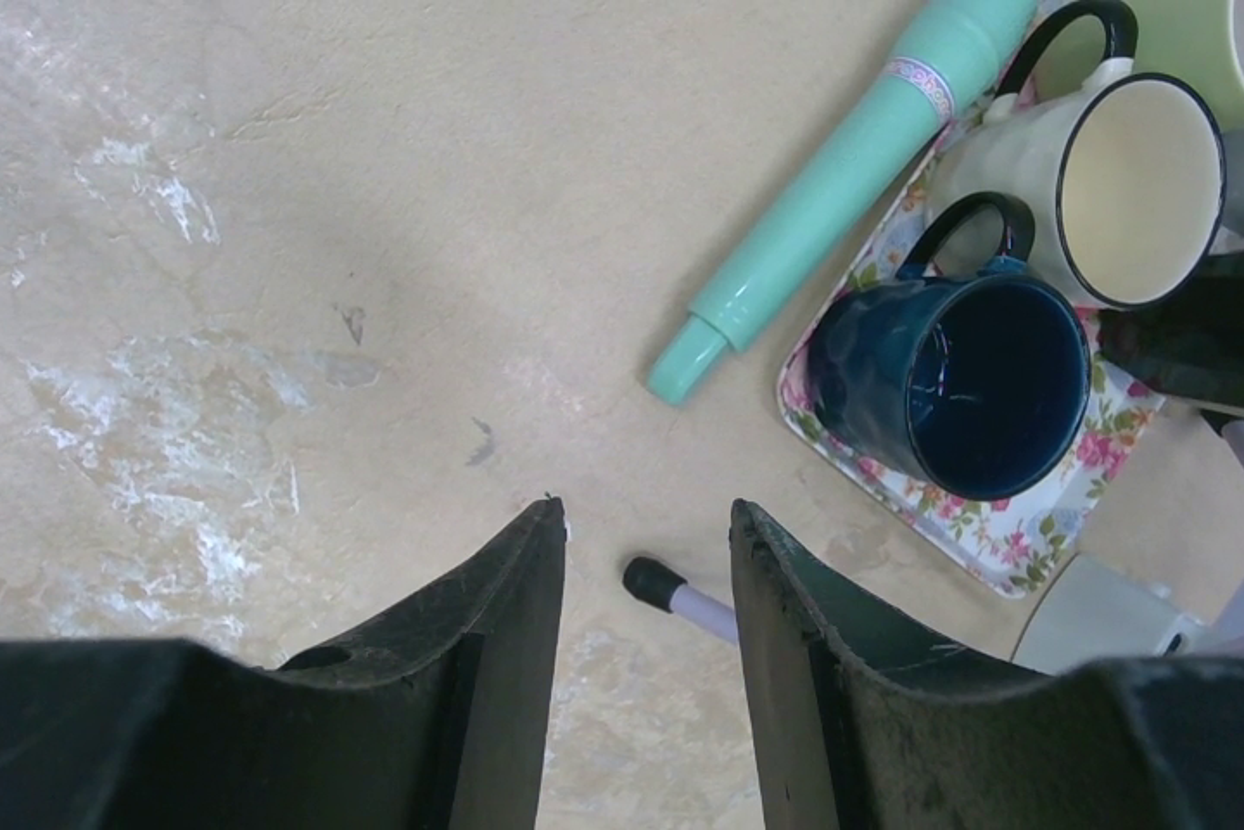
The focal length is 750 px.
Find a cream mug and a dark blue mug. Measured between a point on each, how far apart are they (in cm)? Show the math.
Cream mug: pixel (1117, 182), depth ≈ 34.1 cm
Dark blue mug: pixel (963, 383), depth ≈ 35.6 cm
Offset in the image plane ≈ 11.2 cm
Depth offset = 35.6 − 34.1 = 1.5 cm
Straight-line distance = √(offset in the image plane² + depth offset²) = √(11.2² + 1.5²) = 11.3 cm
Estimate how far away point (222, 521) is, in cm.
28.9
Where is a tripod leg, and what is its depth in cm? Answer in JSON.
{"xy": [676, 597], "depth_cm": 32.8}
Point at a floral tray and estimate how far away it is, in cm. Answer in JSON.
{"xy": [1013, 528], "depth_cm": 42.1}
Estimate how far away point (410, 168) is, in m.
0.286
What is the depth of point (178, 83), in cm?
25.7
